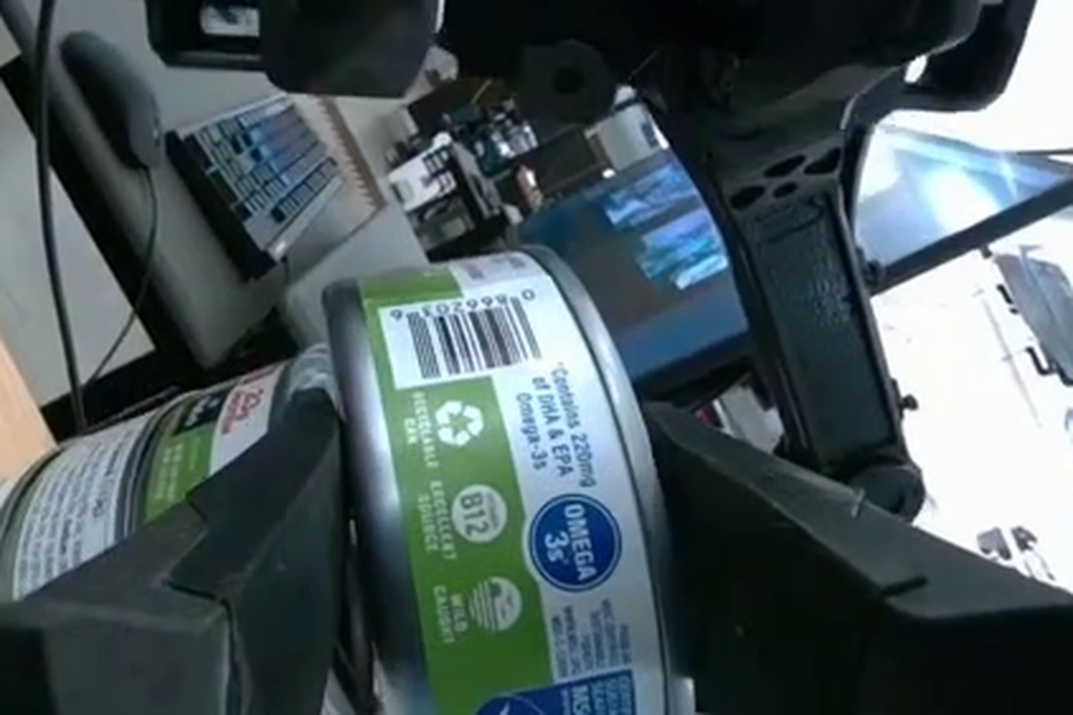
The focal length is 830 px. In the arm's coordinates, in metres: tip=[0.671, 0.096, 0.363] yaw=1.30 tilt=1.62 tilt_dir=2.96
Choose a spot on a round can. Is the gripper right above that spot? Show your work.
Round can: pixel (513, 515)
Spot straight below the gripper: left of the picture
Gap right in the picture ~ 0.001 m
Gap up in the picture ~ -0.022 m
Picture right, in the arm's axes = (cos(yaw), sin(yaw)) = (cos(1.30), sin(1.30)) = (0.267, 0.964)
Picture up, in the arm's axes = (-sin(yaw), cos(yaw)) = (-0.964, 0.267)
Move = gap right * picture right + gap up * picture up = 0.001 * (0.267, 0.964) + (-0.022) * (-0.964, 0.267) = (0.021, -0.005) m
New position = tip + move = (0.671, 0.096) + (0.021, -0.005) = (0.692, 0.091) m
Distance to move = sqrt(0.021**2 + (-0.005)**2) = 0.022 m
Lined up (within 0.02 m)? 0.022 >= 0.02, so no
